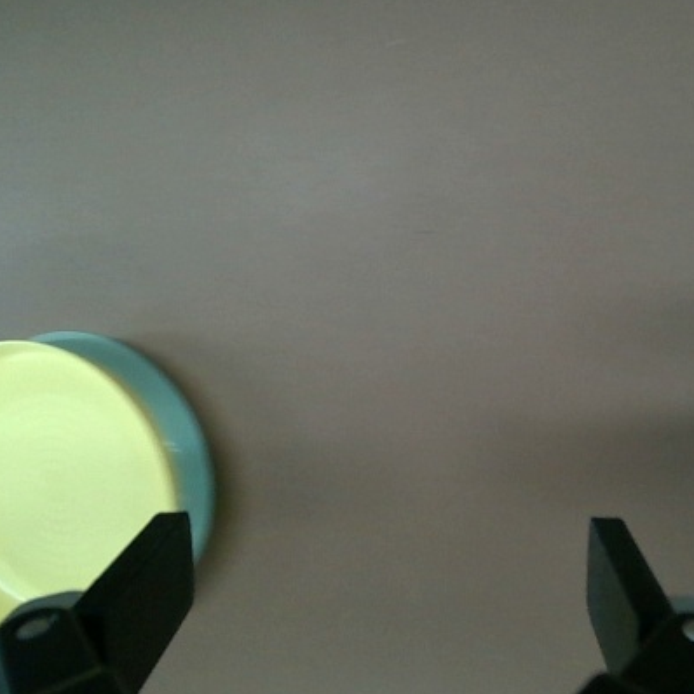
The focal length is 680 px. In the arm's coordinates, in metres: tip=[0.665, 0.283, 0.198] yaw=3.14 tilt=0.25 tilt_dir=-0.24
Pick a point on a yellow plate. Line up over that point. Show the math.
Yellow plate: at (32, 468)
Going straight down, the gripper lands at: (508, 378)
Error right in the image ≈ -0.292 m
Error up in the image ≈ -0.060 m
Image right, in the arm's axes = (cos(yaw), sin(yaw)) = (cos(3.14), sin(3.14)) = (-1.000, 0.002)
Image up, in the arm's axes = (-sin(yaw), cos(yaw)) = (-0.002, -1.000)
Move = error right × image right + error up × image up = -0.292 × (-1.000, 0.002) + (-0.060) × (-0.002, -1.000) = (0.292, 0.059) m
New position = tip + move = (0.665, 0.283) + (0.292, 0.059) = (0.957, 0.342) m
Distance to move = √(0.292² + 0.059²) = 0.298 m
Lined up already (within 0.02 m)? 0.298 ≥ 0.02, so no
